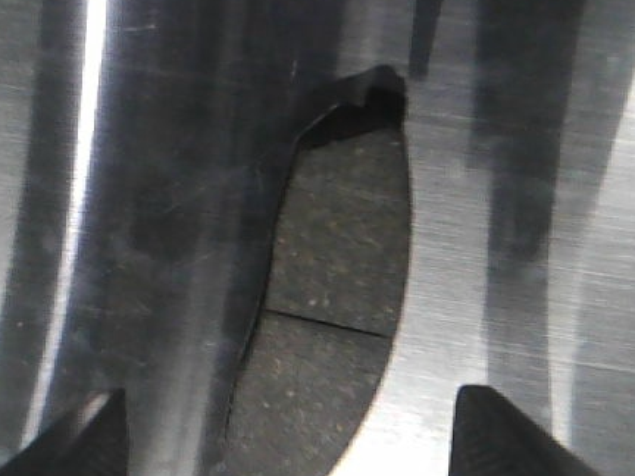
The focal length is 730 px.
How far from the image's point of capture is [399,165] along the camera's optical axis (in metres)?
0.166

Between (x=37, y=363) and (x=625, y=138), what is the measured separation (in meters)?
0.159

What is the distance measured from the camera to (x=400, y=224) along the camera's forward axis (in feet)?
0.552

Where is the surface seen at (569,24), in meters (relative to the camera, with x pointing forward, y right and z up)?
(0.172, 0.058, 0.049)

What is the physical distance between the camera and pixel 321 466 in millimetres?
182

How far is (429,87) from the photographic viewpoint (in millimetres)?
176

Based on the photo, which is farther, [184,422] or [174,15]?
[184,422]

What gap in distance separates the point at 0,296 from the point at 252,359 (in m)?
0.069

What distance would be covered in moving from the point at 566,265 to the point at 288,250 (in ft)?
0.231

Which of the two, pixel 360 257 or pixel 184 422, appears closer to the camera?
pixel 360 257

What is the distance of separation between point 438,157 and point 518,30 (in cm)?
3.4

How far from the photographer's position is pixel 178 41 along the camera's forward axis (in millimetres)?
174

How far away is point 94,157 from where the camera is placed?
180 millimetres

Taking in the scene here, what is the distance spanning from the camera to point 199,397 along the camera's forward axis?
0.195 meters

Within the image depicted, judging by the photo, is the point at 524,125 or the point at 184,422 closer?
the point at 524,125

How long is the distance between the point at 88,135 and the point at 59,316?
0.048 metres

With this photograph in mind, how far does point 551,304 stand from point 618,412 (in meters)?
0.035

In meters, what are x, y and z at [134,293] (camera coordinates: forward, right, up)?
(0.187, -0.048, -0.014)

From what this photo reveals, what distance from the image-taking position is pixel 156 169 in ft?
0.592

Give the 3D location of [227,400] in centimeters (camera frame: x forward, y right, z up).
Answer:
(19.4, -2.4, -4.4)

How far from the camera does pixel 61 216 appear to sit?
184mm
